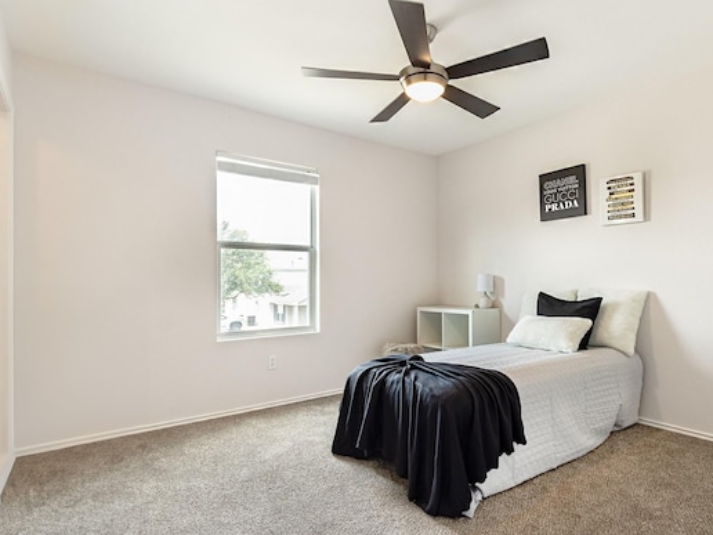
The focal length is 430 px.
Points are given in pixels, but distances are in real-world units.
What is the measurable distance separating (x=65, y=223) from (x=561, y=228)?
382 cm

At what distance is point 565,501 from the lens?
2.01m

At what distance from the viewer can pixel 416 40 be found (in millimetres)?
2053

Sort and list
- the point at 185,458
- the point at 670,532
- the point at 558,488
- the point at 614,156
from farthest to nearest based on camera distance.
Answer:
the point at 614,156
the point at 185,458
the point at 558,488
the point at 670,532

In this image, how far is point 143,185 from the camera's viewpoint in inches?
130

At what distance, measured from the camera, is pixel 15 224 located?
114 inches

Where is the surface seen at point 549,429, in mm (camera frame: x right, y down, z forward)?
(1112, 929, 2371)

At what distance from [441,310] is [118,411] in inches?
113

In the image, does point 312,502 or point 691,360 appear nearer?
point 312,502

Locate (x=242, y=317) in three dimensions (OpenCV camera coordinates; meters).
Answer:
(-0.97, 0.43, 3.76)

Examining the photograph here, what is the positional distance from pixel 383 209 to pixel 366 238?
0.39 metres

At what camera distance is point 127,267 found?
3230 millimetres

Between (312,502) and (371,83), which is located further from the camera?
(371,83)

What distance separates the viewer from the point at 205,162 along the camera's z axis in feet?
11.7

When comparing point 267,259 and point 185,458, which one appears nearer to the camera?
point 185,458

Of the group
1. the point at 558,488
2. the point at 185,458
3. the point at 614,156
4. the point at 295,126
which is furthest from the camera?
the point at 295,126

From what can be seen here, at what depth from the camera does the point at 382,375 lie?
8.37 ft

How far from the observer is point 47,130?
300 centimetres

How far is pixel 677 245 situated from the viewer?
2.91m

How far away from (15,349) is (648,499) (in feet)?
12.3

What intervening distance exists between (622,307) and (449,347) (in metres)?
1.68

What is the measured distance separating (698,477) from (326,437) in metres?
2.23

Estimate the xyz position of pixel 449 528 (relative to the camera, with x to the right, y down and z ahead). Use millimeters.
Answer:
(411, 1142, 1827)
